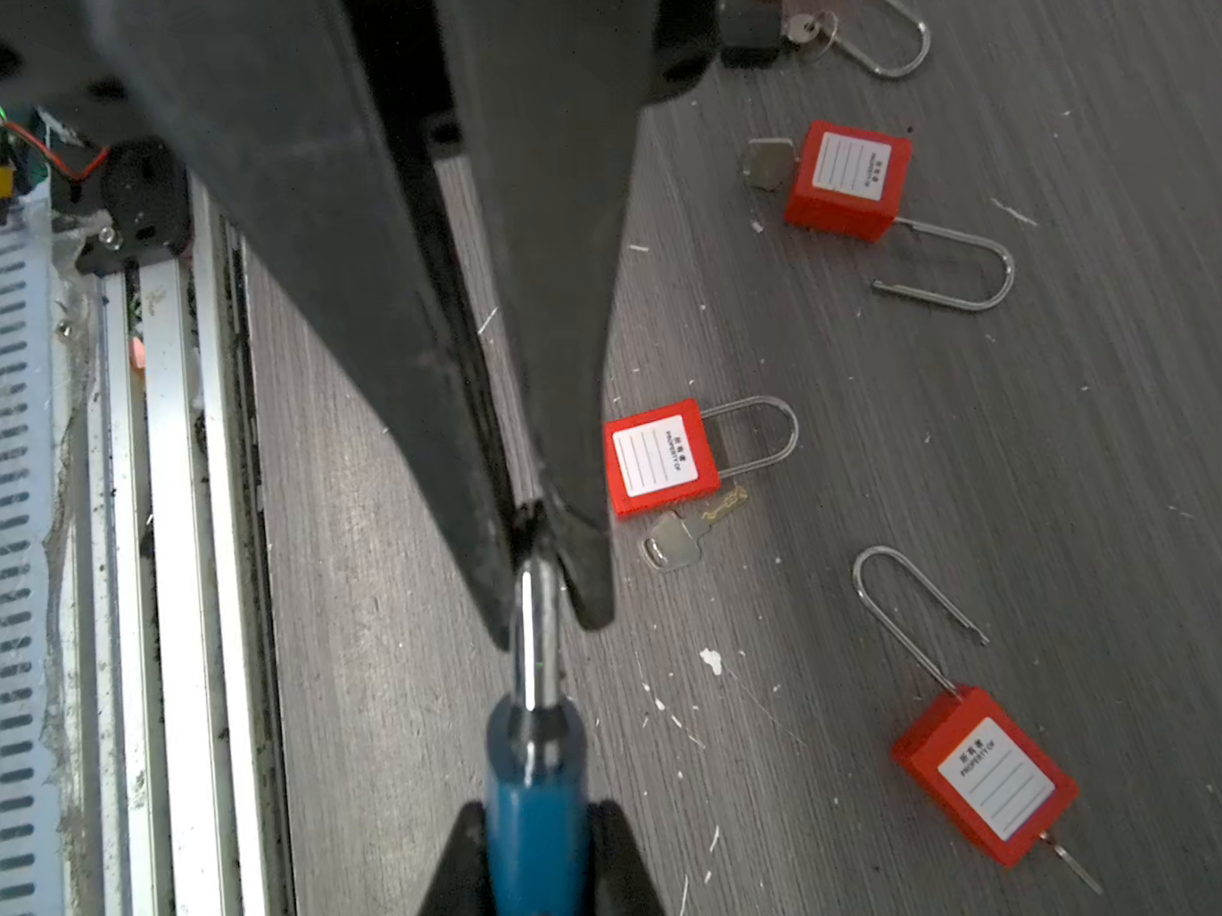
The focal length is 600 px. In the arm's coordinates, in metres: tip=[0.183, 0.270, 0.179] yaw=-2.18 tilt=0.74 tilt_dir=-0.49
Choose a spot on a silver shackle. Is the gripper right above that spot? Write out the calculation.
Silver shackle: at (536, 624)
Spot straight below the gripper: (573, 725)
Error right in the picture ≈ 0.003 m
Error up in the picture ≈ 0.029 m
Picture right, in the arm's axes = (cos(yaw), sin(yaw)) = (cos(-2.18), sin(-2.18)) = (-0.572, -0.820)
Picture up, in the arm's axes = (-sin(yaw), cos(yaw)) = (0.820, -0.572)
Move = error right * picture right + error up * picture up = 0.003 * (-0.572, -0.820) + 0.029 * (0.820, -0.572) = (0.022, -0.019) m
New position = tip + move = (0.183, 0.270) + (0.022, -0.019) = (0.205, 0.251) m
Distance to move = sqrt(0.022^2 + (-0.019)^2) = 0.029 m
Lined up (within 0.02 m)? 0.029 >= 0.02, so no
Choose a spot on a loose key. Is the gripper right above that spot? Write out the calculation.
Loose key: at (677, 540)
Spot straight below the gripper: (573, 725)
Error right in the picture ≈ 0.048 m
Error up in the picture ≈ 0.073 m
Picture right, in the arm's axes = (cos(yaw), sin(yaw)) = (cos(-2.18), sin(-2.18)) = (-0.572, -0.820)
Picture up, in the arm's axes = (-sin(yaw), cos(yaw)) = (0.820, -0.572)
Move = error right * picture right + error up * picture up = 0.048 * (-0.572, -0.820) + 0.073 * (0.820, -0.572) = (0.032, -0.081) m
New position = tip + move = (0.183, 0.270) + (0.032, -0.081) = (0.215, 0.189) m
Distance to move = sqrt(0.032^2 + (-0.081)^2) = 0.087 m
Lined up (within 0.02 m)? 0.087 >= 0.02, so no
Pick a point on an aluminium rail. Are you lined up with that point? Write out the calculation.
Aluminium rail: at (166, 504)
Spot straight below the gripper: (573, 725)
Error right in the picture ≈ -0.195 m
Error up in the picture ≈ 0.094 m
Picture right, in the arm's axes = (cos(yaw), sin(yaw)) = (cos(-2.18), sin(-2.18)) = (-0.572, -0.820)
Picture up, in the arm's axes = (-sin(yaw), cos(yaw)) = (0.820, -0.572)
Move = error right * picture right + error up * picture up = -0.195 * (-0.572, -0.820) + 0.094 * (0.820, -0.572) = (0.189, 0.106) m
New position = tip + move = (0.183, 0.270) + (0.189, 0.106) = (0.372, 0.376) m
Distance to move = sqrt(0.189^2 + 0.106^2) = 0.217 m
Lined up (within 0.02 m)? 0.217 >= 0.02, so no
